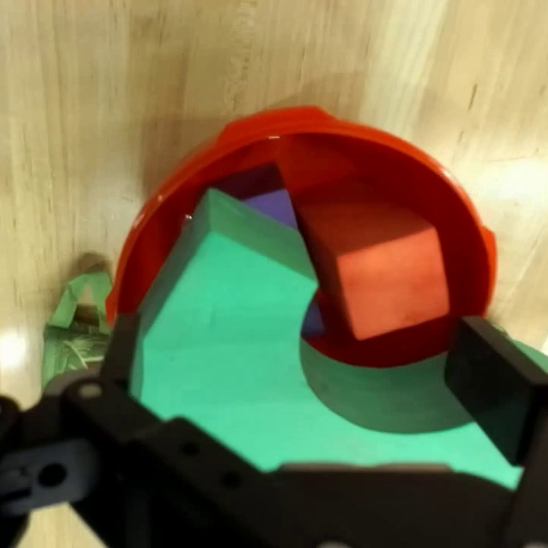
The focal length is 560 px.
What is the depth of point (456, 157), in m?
0.265
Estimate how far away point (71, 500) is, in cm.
11.5
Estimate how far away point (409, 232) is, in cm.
19.7
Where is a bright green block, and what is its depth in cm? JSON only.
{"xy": [222, 352], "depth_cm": 17.3}
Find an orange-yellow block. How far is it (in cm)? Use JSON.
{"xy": [371, 240], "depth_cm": 20.1}
